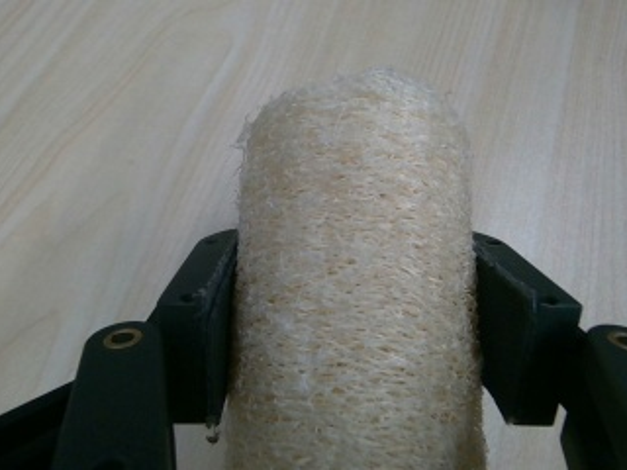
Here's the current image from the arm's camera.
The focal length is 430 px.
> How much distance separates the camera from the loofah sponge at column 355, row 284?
Its depth is about 2.3 in.
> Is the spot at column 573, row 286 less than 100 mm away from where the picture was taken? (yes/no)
No
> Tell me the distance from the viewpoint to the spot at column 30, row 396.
Somewhere near 4.5 in.
